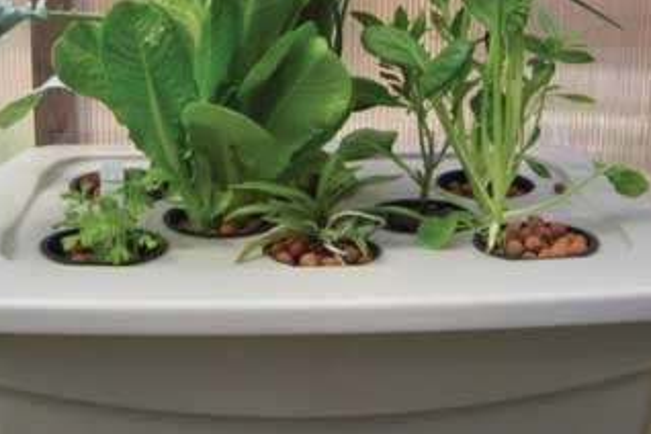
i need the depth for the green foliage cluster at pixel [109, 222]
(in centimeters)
109.4 centimeters

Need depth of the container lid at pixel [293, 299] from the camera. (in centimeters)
100.1 centimeters

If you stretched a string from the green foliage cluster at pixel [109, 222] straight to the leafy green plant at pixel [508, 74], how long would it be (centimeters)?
31.8 centimeters

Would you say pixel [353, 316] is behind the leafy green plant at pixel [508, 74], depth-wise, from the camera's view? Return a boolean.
False

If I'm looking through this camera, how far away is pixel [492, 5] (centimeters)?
109.7 centimeters

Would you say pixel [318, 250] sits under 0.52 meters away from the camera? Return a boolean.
False

